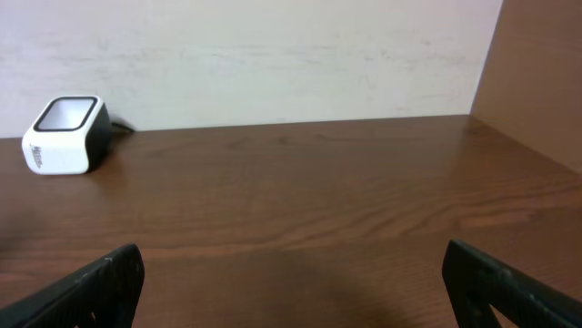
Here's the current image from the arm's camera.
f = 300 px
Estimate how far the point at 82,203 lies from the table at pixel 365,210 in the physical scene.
The Euclidean distance from the table at pixel 365,210 to the point at 82,203 measures 36.3 centimetres.
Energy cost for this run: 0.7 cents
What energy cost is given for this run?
The energy cost given for this run is 0.7 cents.
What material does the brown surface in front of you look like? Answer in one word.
Wood
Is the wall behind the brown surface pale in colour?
Yes, it is.
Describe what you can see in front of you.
A mostly empty brown wood-grain surface stretches out towards a pale wall, with a brown panel on the right. A small white and black device with a dark top sits near the wall on the left. The dark tips of your gripper show at the lower left and lower right.
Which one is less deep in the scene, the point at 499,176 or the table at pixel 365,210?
Of the point at 499,176 and the table at pixel 365,210, the one in front from the camera's view is the table at pixel 365,210.
